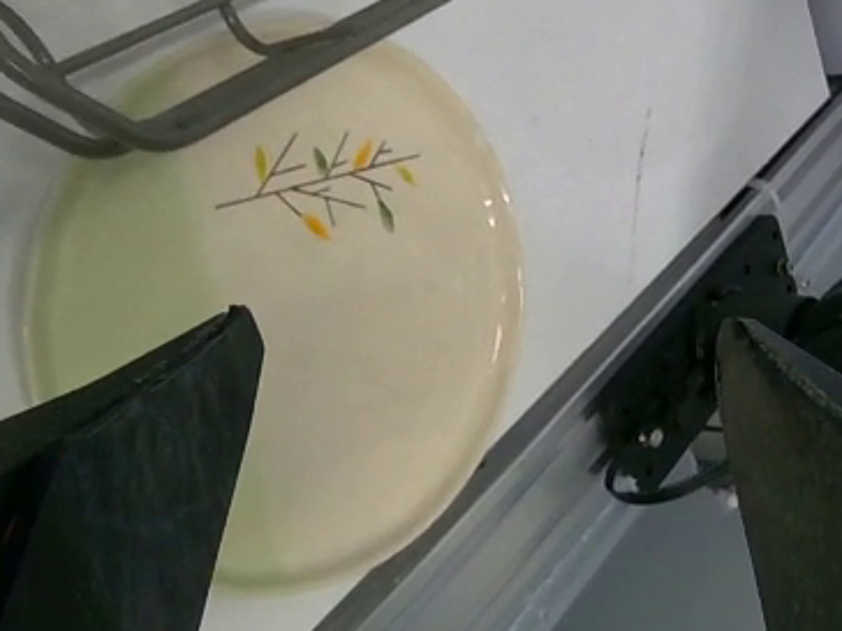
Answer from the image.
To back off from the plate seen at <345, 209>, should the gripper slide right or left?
right
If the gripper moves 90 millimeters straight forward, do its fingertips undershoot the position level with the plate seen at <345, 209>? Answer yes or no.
yes
